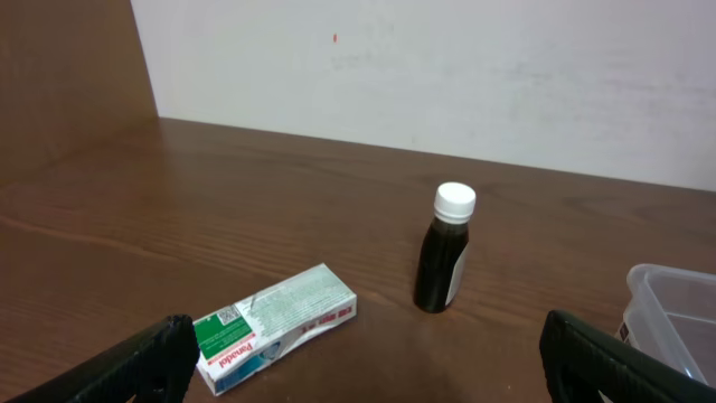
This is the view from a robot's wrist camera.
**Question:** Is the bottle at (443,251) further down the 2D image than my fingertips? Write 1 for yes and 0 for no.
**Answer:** 0.

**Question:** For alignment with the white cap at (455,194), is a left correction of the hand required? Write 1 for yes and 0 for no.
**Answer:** 0

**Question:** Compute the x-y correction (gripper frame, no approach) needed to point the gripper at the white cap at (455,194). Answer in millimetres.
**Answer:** You'd move 72 mm to the right and 42 mm down.

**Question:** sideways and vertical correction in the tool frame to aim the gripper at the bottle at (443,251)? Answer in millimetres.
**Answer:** The alignment correction needed for the bottle at (443,251) in the end effector's frame is 66 mm to the right and 89 mm down.

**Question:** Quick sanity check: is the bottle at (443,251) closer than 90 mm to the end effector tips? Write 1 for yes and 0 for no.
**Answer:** 0

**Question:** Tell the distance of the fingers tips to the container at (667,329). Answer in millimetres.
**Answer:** Approximately 184 mm.

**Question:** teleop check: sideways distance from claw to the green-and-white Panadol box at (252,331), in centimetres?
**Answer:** Best guess: 7.6 cm to the left.

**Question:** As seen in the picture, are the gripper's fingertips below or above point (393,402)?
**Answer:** In the picture, the gripper's fingertips are above point (393,402).

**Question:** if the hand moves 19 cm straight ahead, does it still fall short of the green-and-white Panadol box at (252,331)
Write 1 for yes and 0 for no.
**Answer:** 0

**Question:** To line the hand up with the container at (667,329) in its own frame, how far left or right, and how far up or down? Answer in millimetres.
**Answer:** In the end effector's frame, pointing the fingers straight at the container at (667,329) calls for a shift of 158 mm to the right and 68 mm down.

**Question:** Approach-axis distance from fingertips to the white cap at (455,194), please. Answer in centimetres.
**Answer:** 17.7 cm from the fingertips.

